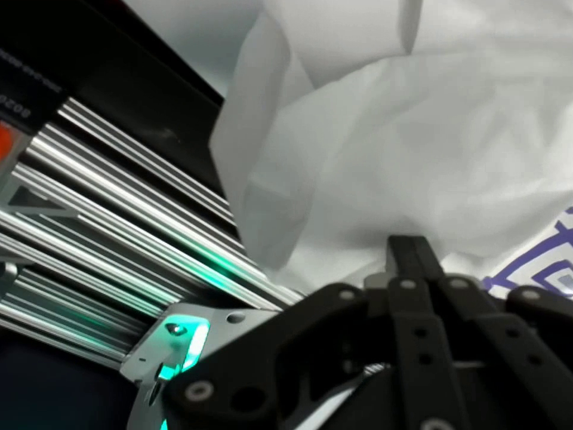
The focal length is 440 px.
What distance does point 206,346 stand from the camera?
0.30 meters

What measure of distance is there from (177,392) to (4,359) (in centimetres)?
39.3

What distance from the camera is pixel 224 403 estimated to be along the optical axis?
8.4 centimetres

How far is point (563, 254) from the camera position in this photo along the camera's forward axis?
0.25 metres

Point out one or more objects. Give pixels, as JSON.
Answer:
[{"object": "tissue", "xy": [424, 143]}]

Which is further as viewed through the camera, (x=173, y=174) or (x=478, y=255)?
(x=173, y=174)

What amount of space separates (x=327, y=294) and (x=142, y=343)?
0.916 feet

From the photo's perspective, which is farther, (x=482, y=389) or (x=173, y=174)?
(x=173, y=174)

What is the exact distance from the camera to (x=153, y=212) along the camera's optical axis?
247 millimetres

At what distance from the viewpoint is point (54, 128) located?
226 millimetres

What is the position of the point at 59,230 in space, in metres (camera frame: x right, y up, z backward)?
(-0.136, -0.009, -0.278)

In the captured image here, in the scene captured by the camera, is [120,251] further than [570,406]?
Yes

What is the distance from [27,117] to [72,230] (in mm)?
81

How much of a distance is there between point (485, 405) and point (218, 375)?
0.174 feet

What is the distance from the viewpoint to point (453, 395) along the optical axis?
0.240 ft

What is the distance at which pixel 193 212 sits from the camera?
258 mm

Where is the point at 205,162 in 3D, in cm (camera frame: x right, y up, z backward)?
(-4.7, 3.1, -26.4)

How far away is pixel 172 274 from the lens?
0.30 meters
